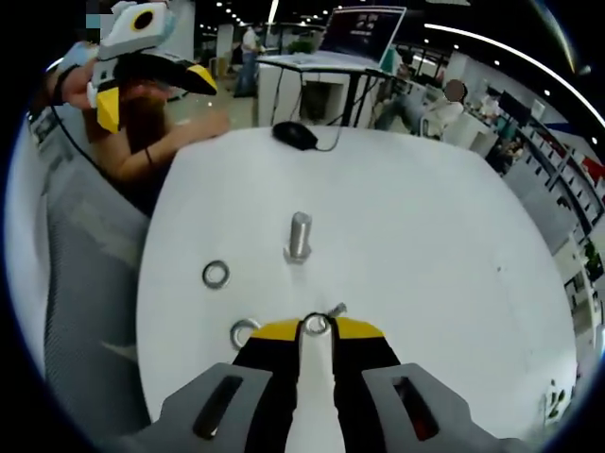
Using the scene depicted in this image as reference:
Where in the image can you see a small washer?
[315,324]

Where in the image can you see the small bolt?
[336, 310]

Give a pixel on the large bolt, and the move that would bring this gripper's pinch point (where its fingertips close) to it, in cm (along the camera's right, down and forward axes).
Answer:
(299,237), offset (-1.5, -5.5, 7.5)

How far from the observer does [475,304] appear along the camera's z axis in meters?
0.216

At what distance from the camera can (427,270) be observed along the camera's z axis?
247mm

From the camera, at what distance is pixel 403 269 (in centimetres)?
24.4

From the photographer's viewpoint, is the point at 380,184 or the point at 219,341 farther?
the point at 380,184

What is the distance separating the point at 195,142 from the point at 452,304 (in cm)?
58.9

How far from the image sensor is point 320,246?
0.252 metres

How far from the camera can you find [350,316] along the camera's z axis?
0.658 ft

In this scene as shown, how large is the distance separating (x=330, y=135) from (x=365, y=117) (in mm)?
1862

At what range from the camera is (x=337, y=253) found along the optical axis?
0.249m

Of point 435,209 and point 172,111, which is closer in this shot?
point 435,209

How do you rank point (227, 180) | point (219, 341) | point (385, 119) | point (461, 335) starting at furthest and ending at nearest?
1. point (385, 119)
2. point (227, 180)
3. point (461, 335)
4. point (219, 341)

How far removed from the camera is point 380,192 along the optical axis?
0.336 m

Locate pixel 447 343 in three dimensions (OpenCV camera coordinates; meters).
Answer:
(0.176, 0.146, 0.181)

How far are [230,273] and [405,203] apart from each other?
30.1 centimetres

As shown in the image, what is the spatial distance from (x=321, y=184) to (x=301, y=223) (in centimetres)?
16.0

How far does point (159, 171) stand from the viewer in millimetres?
355

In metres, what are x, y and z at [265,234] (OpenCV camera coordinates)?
(-0.058, 0.006, 0.253)
